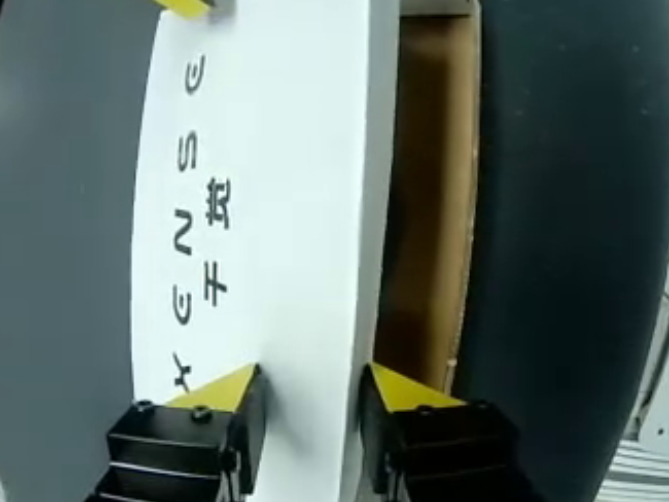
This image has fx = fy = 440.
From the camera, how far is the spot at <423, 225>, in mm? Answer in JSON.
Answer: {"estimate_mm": 154}
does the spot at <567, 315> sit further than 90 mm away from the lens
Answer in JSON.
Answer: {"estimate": true}
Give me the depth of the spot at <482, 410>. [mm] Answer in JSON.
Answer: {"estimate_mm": 84}
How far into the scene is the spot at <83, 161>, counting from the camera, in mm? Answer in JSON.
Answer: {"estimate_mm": 282}
